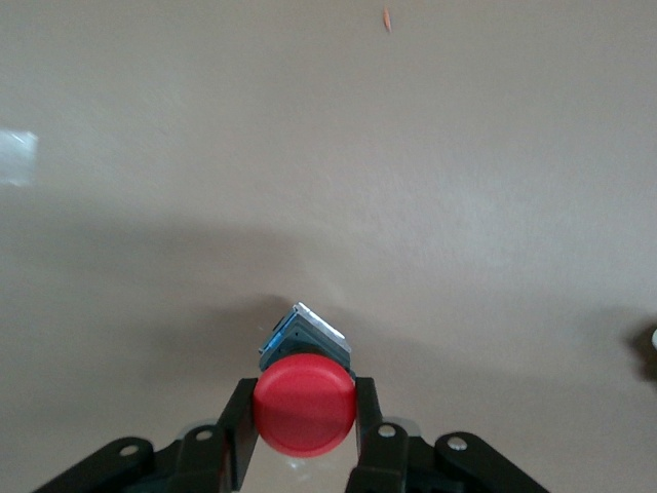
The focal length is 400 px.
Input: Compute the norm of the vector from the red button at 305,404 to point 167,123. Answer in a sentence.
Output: The distance of the red button at 305,404 from point 167,123 is about 0.176 m.
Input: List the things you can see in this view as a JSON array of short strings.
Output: ["black gripper fingers", "round red cap", "blue-grey object with a shiny top edge", "pale, plain surface", "small orange-pink fragment", "shiny translucent patch at the left edge", "partly visible white object at the right edge"]
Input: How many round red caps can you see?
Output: Just one
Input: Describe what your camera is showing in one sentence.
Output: My black gripper fingers are on either side of a round red cap in front of a blue-grey object, over a pale, mostly bare surface.
